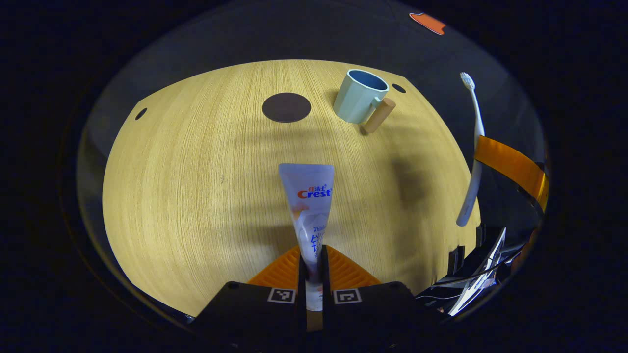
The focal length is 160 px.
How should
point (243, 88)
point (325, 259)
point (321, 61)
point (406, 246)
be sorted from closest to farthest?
point (325, 259) → point (406, 246) → point (243, 88) → point (321, 61)

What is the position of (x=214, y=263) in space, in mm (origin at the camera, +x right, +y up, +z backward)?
(-131, -125, -148)

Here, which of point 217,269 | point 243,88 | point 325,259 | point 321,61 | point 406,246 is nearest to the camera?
point 325,259

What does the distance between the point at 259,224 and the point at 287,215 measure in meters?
0.037

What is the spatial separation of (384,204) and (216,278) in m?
0.269

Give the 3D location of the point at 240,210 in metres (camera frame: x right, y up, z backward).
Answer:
(-0.091, -0.043, -0.178)

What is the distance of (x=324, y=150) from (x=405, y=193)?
0.153 m

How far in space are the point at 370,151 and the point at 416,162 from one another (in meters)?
0.103

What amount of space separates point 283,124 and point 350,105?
114 millimetres

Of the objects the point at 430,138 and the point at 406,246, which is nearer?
the point at 406,246

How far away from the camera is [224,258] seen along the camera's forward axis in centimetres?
15.4

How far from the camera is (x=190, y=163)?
7.26 inches

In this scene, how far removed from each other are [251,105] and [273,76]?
0.122m

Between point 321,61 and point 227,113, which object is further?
point 321,61

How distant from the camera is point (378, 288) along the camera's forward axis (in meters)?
0.060

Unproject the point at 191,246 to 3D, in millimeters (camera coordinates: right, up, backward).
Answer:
(-167, -103, -148)

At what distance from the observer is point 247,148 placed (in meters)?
0.206

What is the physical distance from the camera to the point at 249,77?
26.3 centimetres

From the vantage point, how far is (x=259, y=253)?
6.50 inches

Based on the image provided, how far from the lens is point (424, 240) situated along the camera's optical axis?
20.1 centimetres

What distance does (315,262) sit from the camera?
10.1 cm

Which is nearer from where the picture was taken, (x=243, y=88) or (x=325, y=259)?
(x=325, y=259)

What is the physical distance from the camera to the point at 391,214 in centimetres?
20.6
